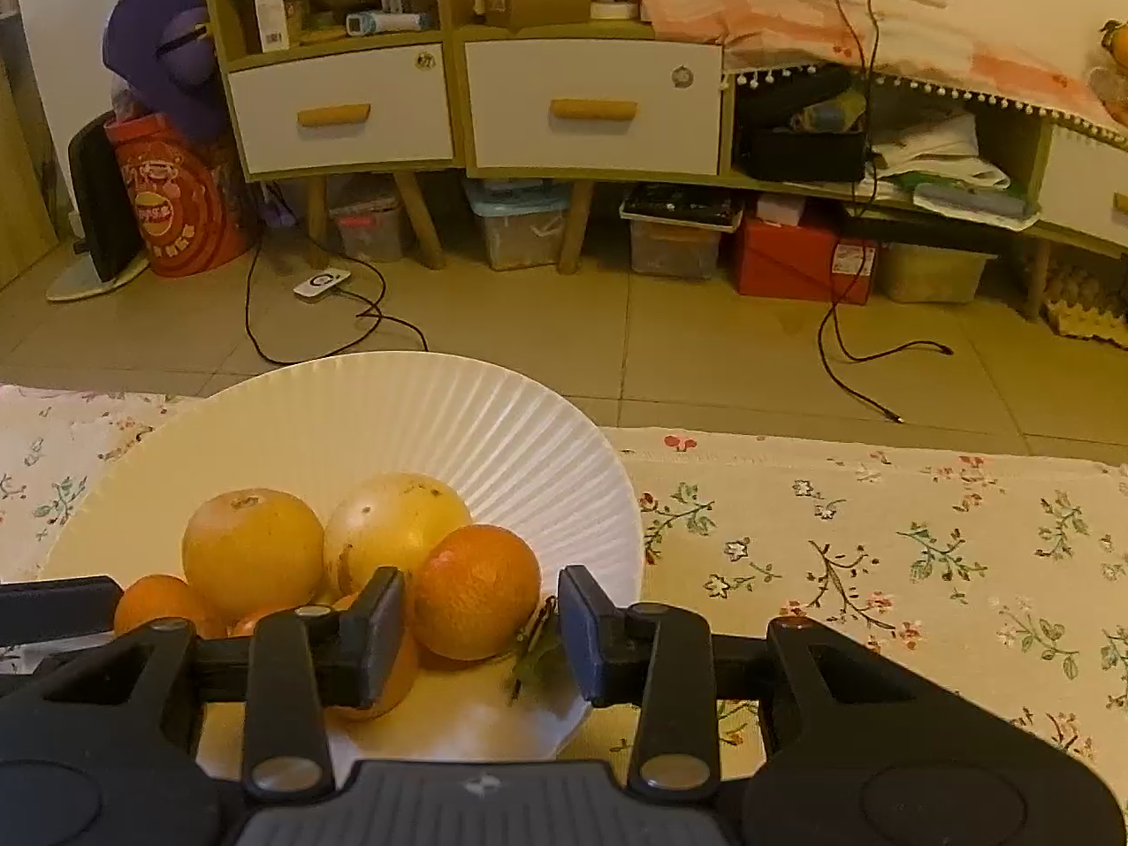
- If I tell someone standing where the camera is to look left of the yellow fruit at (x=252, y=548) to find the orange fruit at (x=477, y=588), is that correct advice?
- no
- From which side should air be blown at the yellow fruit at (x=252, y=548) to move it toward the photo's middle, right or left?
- left
